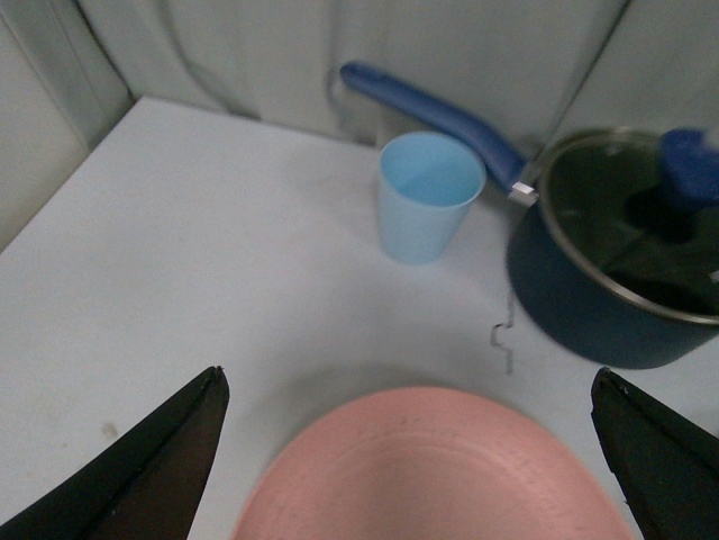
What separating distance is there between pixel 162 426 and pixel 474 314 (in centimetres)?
30.6

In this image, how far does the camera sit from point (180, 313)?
0.339 m

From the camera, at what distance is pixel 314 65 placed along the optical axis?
0.369 meters

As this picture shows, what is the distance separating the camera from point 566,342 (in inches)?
13.21

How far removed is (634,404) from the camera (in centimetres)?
8.6

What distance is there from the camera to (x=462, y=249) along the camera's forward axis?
39.2cm

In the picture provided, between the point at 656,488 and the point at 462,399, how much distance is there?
0.212 metres

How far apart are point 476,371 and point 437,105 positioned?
0.670ft

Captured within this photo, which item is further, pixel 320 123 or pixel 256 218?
pixel 320 123

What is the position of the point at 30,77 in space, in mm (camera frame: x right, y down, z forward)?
(-258, -157, 350)

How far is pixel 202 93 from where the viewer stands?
1.453ft

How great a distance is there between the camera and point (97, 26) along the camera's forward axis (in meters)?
0.387

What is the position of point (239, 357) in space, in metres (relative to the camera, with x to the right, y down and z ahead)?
(-0.086, 0.058, 0.322)

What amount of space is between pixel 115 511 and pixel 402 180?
1.047 feet

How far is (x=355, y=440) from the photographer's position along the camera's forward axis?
283 mm

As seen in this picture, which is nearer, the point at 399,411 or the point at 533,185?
the point at 399,411

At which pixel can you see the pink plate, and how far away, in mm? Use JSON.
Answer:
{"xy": [439, 471], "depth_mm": 284}

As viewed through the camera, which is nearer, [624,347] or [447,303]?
[624,347]
